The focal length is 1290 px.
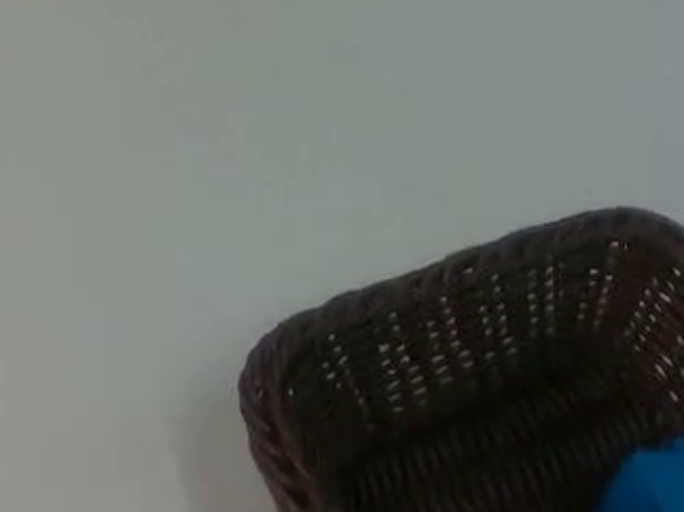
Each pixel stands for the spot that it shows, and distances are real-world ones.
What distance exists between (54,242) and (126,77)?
0.354ft

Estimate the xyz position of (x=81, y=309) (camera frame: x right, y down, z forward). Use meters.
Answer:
(-0.112, 0.023, 0.561)

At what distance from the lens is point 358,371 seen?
1.643 ft

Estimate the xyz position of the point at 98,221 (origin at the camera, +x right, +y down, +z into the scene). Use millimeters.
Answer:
(-111, -16, 592)

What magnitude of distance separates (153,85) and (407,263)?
16.3cm

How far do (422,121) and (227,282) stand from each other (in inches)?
5.32

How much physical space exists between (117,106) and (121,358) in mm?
147

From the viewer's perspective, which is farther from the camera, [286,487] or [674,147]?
[674,147]

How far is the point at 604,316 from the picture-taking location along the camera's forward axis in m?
0.535

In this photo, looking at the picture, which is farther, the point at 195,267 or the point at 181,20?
the point at 181,20

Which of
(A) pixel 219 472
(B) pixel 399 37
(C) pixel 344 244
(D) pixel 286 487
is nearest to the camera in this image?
(D) pixel 286 487

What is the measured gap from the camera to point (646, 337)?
528 mm

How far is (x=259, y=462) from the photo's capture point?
0.453 meters

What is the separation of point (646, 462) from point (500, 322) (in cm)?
9.0

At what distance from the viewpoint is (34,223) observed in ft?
1.934

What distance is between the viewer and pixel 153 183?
60.7 centimetres

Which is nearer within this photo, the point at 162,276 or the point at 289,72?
the point at 162,276

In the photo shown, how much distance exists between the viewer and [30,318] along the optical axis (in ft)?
1.831

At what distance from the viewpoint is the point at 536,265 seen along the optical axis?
1.671ft

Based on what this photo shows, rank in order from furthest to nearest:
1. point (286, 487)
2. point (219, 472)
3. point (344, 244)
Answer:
1. point (344, 244)
2. point (219, 472)
3. point (286, 487)

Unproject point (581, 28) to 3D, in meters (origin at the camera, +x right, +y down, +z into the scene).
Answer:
(0.126, -0.120, 0.684)

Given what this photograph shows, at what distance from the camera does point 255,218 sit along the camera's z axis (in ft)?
1.955

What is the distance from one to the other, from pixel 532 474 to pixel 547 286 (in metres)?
0.075
